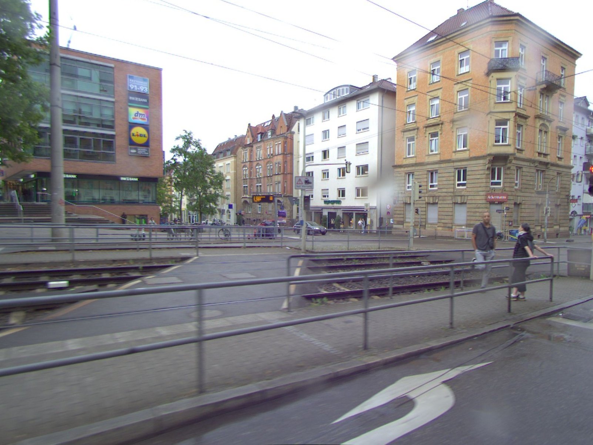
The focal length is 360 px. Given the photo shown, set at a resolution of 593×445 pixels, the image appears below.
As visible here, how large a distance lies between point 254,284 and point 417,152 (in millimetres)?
35814

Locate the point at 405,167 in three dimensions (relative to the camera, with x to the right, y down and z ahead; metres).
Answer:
(12.41, -5.96, 41.01)

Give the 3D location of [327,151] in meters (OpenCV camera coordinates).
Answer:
(4.51, -10.00, 53.21)

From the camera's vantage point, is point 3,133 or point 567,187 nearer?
point 3,133

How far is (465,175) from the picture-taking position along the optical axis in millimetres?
34991

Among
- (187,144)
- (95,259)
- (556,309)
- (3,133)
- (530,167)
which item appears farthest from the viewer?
(187,144)

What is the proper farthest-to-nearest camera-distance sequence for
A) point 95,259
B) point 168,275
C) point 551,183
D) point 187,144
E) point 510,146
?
point 187,144
point 551,183
point 510,146
point 95,259
point 168,275

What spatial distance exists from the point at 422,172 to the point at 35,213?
115ft

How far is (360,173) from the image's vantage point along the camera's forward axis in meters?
47.4

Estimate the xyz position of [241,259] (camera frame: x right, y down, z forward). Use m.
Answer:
(-1.74, 1.14, 11.70)

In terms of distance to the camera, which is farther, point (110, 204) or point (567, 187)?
point (567, 187)

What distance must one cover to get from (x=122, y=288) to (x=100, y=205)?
36.5 metres

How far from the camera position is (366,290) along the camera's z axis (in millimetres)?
8375

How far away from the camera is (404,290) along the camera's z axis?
882cm

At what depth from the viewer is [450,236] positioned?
1316 inches

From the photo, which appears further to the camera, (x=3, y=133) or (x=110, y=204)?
(x=110, y=204)

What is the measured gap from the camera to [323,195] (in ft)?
178

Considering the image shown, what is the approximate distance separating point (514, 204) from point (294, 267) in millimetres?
32501

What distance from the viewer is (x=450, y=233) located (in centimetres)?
3632

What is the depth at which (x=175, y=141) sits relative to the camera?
48497mm

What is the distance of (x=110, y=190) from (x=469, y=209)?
37.3 m

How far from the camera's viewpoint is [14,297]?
6.76 meters

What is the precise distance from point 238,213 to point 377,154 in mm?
41766
